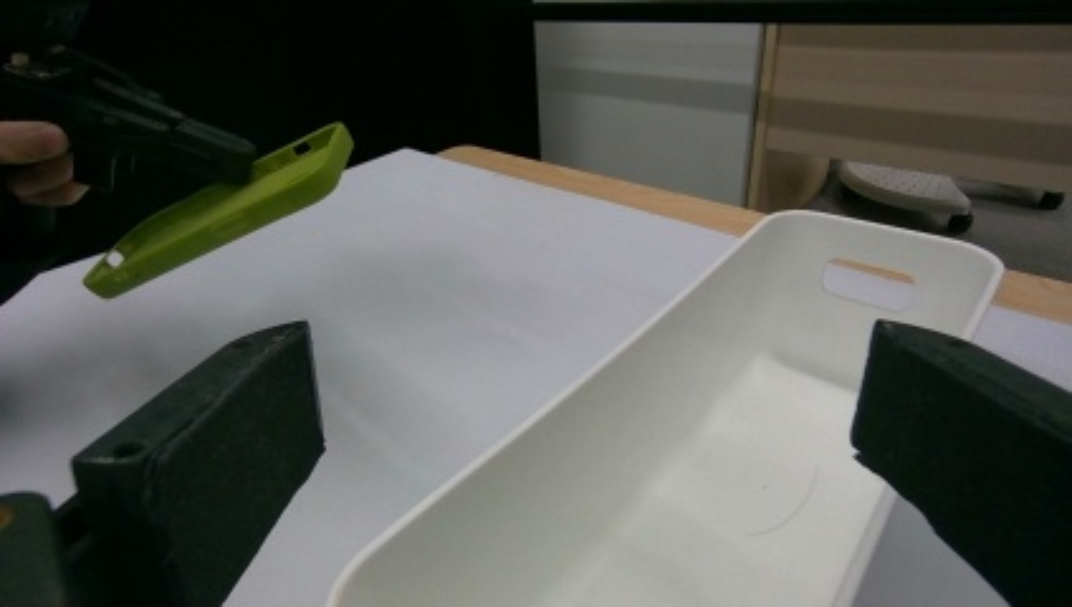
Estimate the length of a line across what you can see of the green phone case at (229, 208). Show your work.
True size ≈ 15.7 cm
Edge pixels: (83, 282), (350, 149)
Size in pixels = sqrt((350 - 83)^2 + (282 - 149)^2) = 298 px
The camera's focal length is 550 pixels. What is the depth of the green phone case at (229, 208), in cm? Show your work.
Depth = focal length * true size / size in pixels = 550 * 15.7 / 298 = 29.0 cm
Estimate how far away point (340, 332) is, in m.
0.40
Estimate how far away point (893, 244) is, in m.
0.26
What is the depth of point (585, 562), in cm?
22.7
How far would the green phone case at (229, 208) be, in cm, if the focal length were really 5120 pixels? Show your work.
Depth = focal length * true size / size in pixels = 5120 * 15.7 / 298 = 269.7 cm
